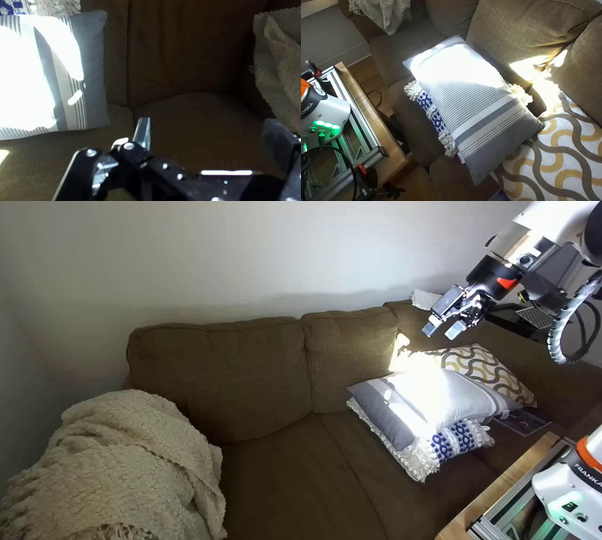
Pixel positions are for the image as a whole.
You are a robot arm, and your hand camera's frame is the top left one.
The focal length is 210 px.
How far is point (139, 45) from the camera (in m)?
0.760
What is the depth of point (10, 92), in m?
0.454
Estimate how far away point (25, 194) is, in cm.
62.0
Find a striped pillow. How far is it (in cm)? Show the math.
Pixel: (93, 68)
Opposite edges: (42, 16), (45, 132)
Apparent size = √((45 - 42)² + (132 - 16)²) = 116 px
Actual size ≈ 28.8 cm
Distance = focal length × actual size / apparent size = 210 × 28.8 / 116 = 52.1 cm
